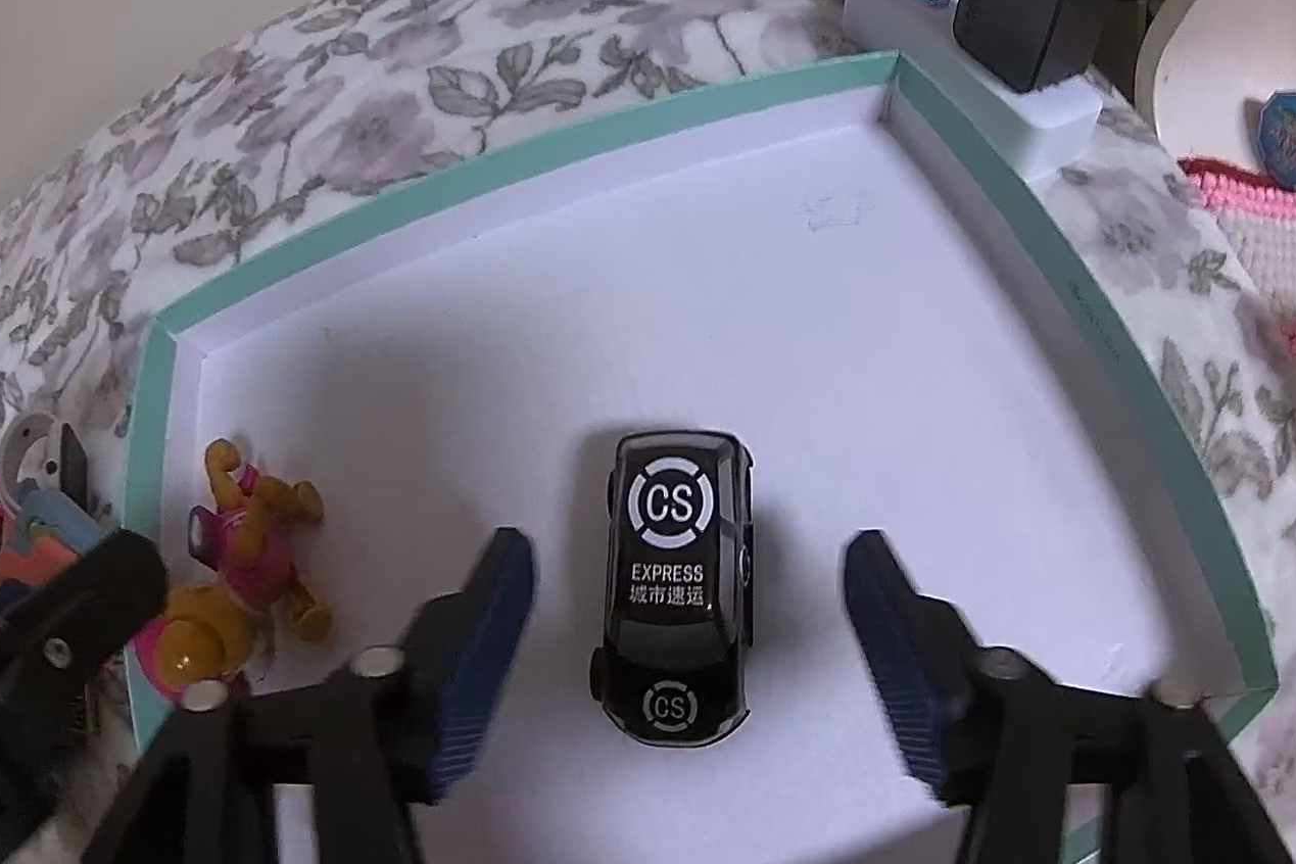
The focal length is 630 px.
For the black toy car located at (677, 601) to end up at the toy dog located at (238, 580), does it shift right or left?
left

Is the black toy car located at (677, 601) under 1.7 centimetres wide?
no

